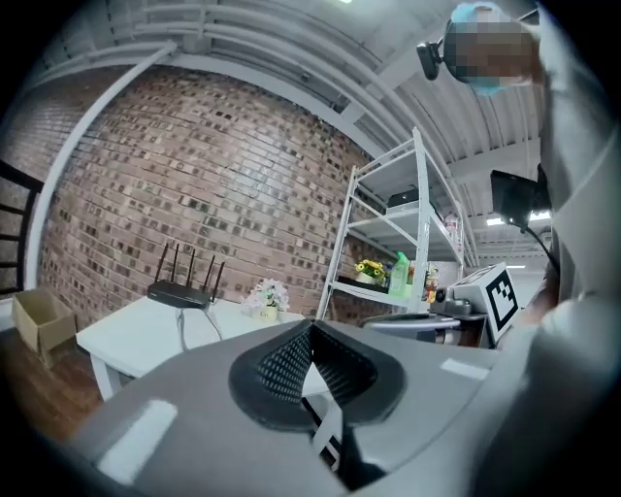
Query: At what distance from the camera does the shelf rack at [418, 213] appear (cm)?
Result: approximately 56.7 cm
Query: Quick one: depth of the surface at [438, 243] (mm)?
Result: approximately 767 mm
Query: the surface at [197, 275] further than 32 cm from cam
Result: yes
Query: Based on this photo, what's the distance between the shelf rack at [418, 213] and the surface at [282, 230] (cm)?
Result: approximately 74.5 cm
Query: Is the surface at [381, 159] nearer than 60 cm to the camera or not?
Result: no
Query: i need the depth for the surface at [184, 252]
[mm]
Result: approximately 637 mm
